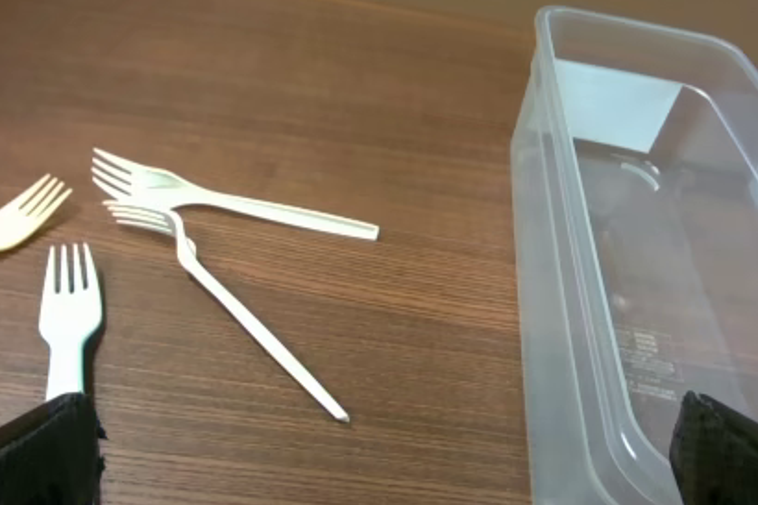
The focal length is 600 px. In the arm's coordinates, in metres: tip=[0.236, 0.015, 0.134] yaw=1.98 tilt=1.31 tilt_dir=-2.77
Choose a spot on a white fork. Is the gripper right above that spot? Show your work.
White fork: pixel (126, 180)
Where the gripper would land: below the image
Error right in the image: about -0.132 m
Error up in the image: about 0.222 m
Image right, in the arm's axes = (cos(yaw), sin(yaw)) = (cos(1.98), sin(1.98)) = (-0.398, 0.917)
Image up, in the arm's axes = (-sin(yaw), cos(yaw)) = (-0.917, -0.398)
Move = error right * image right + error up * image up = -0.132 * (-0.398, 0.917) + 0.222 * (-0.917, -0.398) = (-0.151, -0.209) m
Target = tip + move = (0.236, 0.015) + (-0.151, -0.209) = (0.085, -0.194) m
Length of the move = sqrt((-0.151)^2 + (-0.209)^2) = 0.258 m
Lined up (within 0.02 m)? 0.258 >= 0.02, so no
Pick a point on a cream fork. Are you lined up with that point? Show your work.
Cream fork: pixel (12, 224)
Where the gripper would land: below the image
Error right in the image: about -0.174 m
Error up in the image: about 0.174 m
Image right, in the arm's axes = (cos(yaw), sin(yaw)) = (cos(1.98), sin(1.98)) = (-0.398, 0.917)
Image up, in the arm's axes = (-sin(yaw), cos(yaw)) = (-0.917, -0.398)
Move = error right * image right + error up * image up = -0.174 * (-0.398, 0.917) + 0.174 * (-0.917, -0.398) = (-0.090, -0.229) m
Target = tip + move = (0.236, 0.015) + (-0.090, -0.229) = (0.146, -0.214) m
Length of the move = sqrt((-0.090)^2 + (-0.229)^2) = 0.246 m
Lined up (within 0.02 m)? 0.246 >= 0.02, so no
